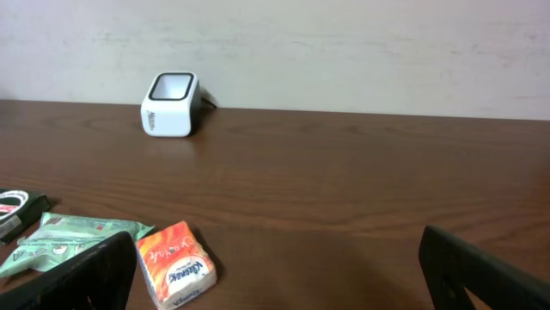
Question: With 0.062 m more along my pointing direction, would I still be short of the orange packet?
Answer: yes

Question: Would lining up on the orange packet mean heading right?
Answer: no

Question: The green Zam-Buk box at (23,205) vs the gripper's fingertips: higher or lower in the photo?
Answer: The green Zam-Buk box at (23,205) is higher in the photo.

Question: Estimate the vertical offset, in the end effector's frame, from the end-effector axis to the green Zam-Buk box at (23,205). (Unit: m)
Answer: In the gripper's frame, the vertical correction needed to align with the green Zam-Buk box at (23,205) is 0.113 m down.

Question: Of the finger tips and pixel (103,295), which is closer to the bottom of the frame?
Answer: Pixel (103,295) is closer to the bottom edge than the finger tips.

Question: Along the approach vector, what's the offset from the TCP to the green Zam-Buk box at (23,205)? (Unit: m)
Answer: The remaining forward travel before the fingers are even with the green Zam-Buk box is 0.188 m.

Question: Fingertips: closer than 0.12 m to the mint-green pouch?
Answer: no

